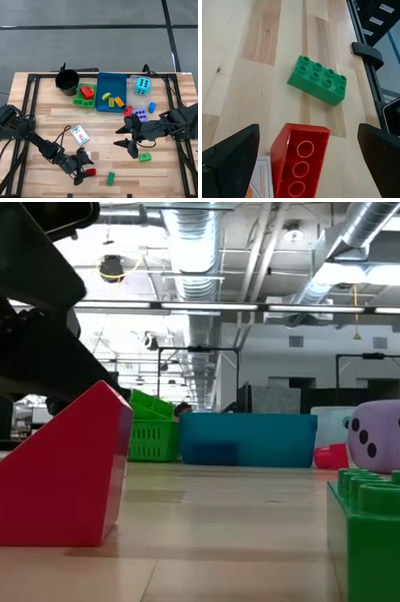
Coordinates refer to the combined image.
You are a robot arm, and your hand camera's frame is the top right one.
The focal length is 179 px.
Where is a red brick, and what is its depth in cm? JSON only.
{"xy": [299, 160], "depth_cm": 12.7}
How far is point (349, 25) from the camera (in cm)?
33.1
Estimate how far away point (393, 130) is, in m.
0.202
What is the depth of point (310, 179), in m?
0.133
